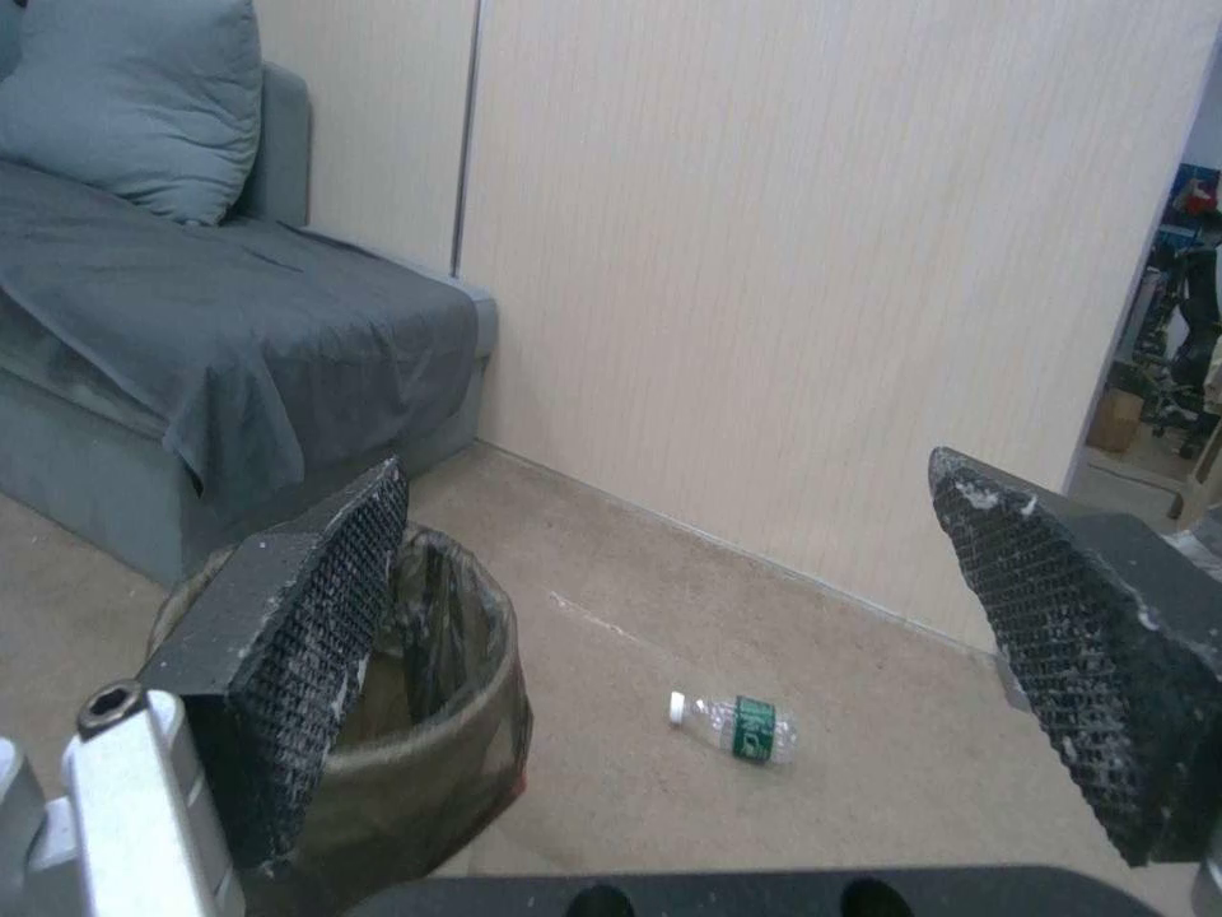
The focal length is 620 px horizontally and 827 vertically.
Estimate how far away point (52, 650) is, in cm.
76.6
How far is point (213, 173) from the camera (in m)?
1.34
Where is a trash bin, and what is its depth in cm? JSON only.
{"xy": [427, 762], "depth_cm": 41.0}
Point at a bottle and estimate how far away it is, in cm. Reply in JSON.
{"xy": [745, 727], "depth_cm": 87.0}
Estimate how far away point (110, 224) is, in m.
1.10
